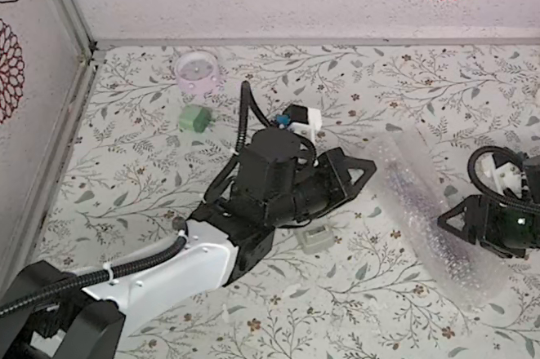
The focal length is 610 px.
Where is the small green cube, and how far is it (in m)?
(190, 118), 1.094 m
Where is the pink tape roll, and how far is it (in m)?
(200, 77), 1.151 m
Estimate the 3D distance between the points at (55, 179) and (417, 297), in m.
0.650
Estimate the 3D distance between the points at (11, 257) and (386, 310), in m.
0.620
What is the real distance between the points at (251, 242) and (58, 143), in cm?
66.1
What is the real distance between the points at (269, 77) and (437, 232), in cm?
46.5
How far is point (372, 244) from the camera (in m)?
0.959
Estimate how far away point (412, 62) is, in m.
1.212
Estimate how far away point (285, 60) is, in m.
1.213
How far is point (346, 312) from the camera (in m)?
0.888
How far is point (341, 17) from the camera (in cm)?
124.1
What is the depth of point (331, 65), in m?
1.205
